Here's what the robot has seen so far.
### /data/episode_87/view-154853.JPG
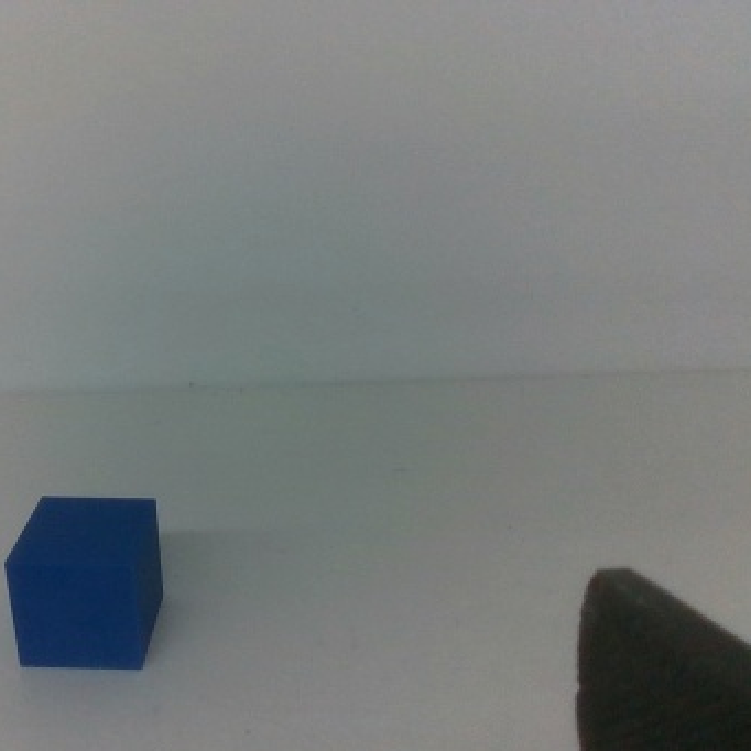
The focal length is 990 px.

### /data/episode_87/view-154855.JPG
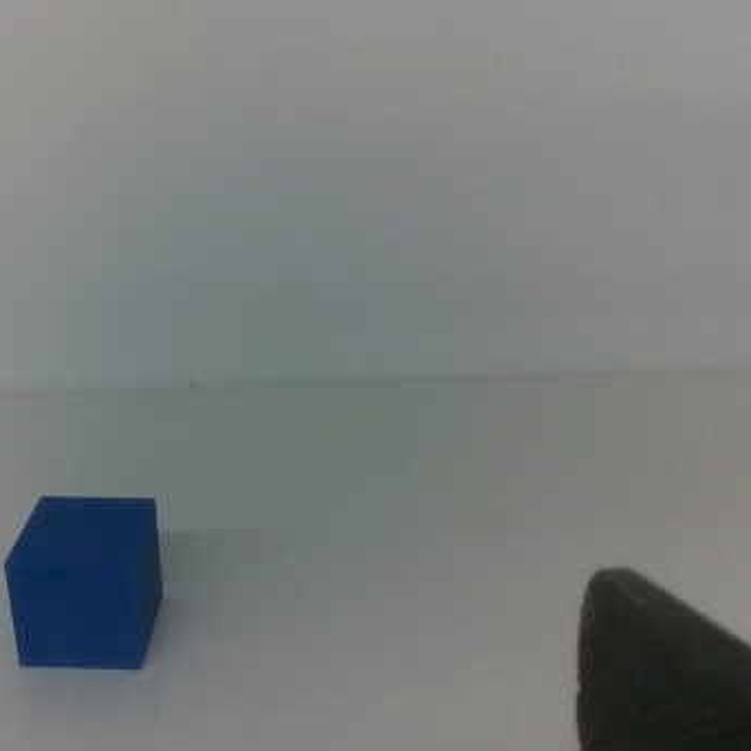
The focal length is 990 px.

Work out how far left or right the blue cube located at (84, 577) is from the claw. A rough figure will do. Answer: 65 mm left.
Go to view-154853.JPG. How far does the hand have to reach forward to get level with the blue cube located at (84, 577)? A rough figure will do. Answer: Approximately 232 mm.
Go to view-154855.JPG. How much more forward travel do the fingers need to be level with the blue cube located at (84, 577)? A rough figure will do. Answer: Approximately 232 mm.
